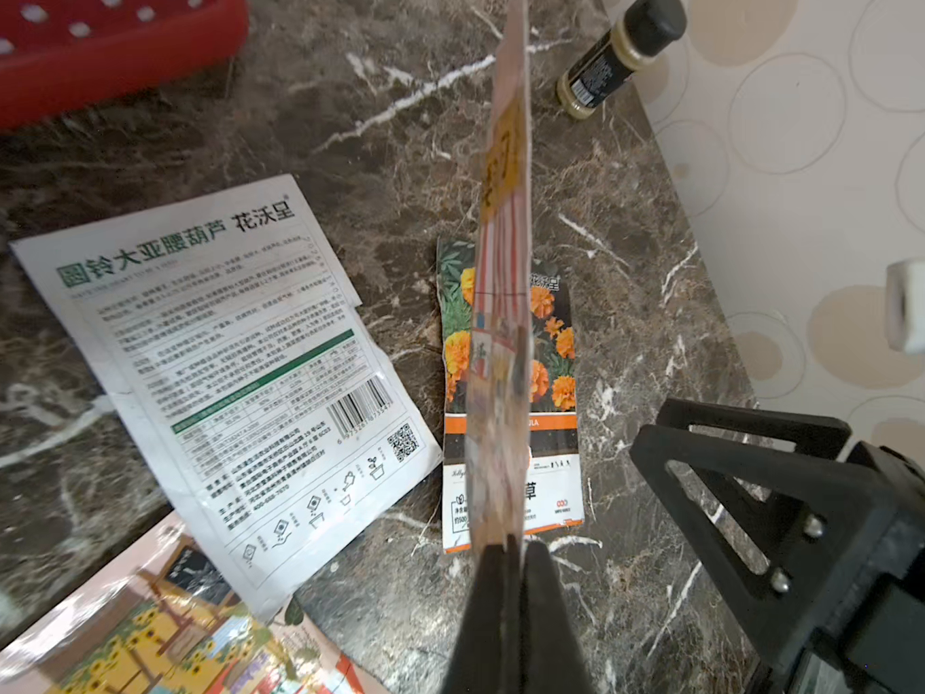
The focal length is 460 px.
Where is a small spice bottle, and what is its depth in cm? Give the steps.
Pixel: (651, 25)
Edges: (603, 35), (640, 69)
Size in pixels = √((640 − 603)² + (69 − 35)²) = 50 px
Real size ≈ 3.6 cm
Depth = focal length × real size / size in pixels = 460 × 3.6 / 50 = 33.1 cm
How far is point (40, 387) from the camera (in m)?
0.178
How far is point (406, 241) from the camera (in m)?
0.281
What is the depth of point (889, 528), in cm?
13.3
